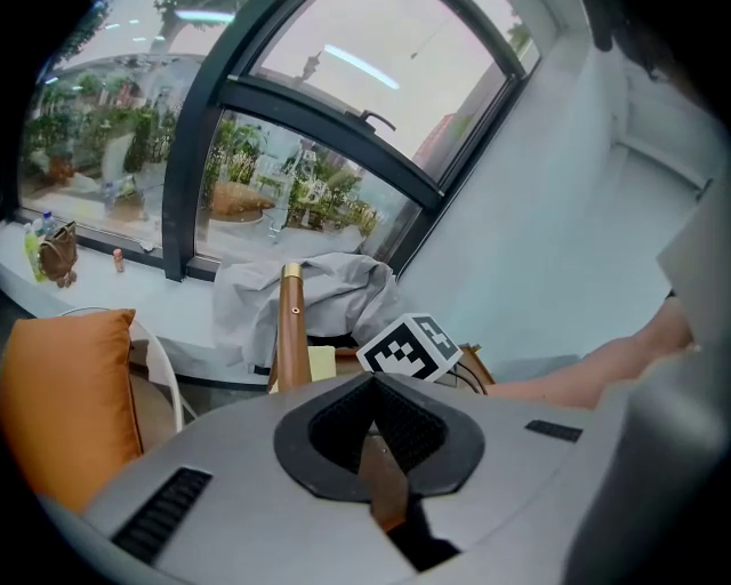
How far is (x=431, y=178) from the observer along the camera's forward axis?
0.592 m

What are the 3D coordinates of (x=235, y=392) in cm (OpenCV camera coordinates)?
(-58.3, 45.5, 58.4)

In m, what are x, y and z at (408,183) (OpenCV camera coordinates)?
(0.151, -0.399, 0.578)

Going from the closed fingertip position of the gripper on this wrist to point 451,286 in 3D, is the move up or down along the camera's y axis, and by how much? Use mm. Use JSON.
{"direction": "up", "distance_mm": 67}

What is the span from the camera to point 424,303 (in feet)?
2.211

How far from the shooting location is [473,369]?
1.668ft

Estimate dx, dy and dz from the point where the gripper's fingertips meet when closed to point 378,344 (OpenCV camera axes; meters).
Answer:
(0.002, -0.002, 0.048)

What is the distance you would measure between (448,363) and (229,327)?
605 millimetres

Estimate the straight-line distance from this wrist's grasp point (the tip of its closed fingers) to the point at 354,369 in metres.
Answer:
0.218

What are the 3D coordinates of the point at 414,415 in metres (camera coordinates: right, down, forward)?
(0.021, 0.058, 0.068)

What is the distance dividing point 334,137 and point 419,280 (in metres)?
0.618

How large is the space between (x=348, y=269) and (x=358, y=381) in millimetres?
579

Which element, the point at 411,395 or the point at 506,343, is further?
the point at 506,343

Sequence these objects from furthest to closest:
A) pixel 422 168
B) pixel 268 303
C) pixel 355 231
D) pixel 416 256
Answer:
pixel 355 231, pixel 416 256, pixel 422 168, pixel 268 303

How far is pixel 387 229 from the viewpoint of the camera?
0.893m

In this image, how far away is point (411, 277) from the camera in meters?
0.753

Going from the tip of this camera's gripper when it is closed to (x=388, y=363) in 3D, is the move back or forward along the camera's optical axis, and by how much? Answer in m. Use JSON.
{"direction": "forward", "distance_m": 0.037}

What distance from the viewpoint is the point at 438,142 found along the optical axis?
1.698 ft

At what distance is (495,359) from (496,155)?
2.622ft

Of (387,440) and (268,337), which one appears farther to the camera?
(268,337)

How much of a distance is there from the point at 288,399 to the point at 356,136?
2.147ft

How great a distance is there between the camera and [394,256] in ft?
2.706

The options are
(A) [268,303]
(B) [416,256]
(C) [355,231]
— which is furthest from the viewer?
(C) [355,231]

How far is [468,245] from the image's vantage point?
1.867 feet

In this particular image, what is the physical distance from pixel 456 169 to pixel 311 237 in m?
0.708

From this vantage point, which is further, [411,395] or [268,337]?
[268,337]

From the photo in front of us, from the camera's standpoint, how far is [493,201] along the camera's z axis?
499 mm
